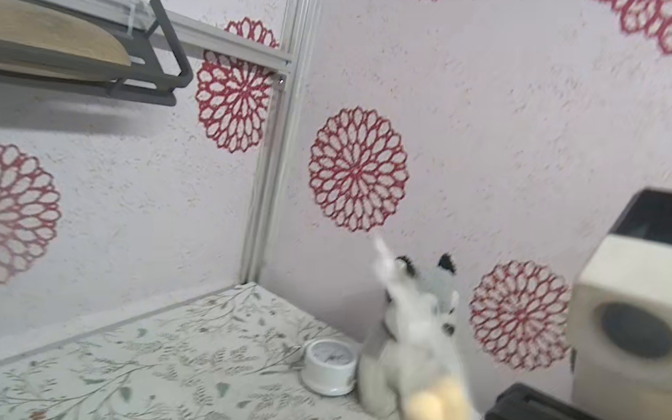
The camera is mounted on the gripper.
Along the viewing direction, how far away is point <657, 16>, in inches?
22.7
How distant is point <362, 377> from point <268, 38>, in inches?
21.5
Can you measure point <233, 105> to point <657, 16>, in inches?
24.9
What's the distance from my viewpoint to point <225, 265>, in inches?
35.4
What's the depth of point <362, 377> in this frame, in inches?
25.4
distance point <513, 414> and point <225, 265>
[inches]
31.3
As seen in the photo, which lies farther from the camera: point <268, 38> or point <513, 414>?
point <268, 38>
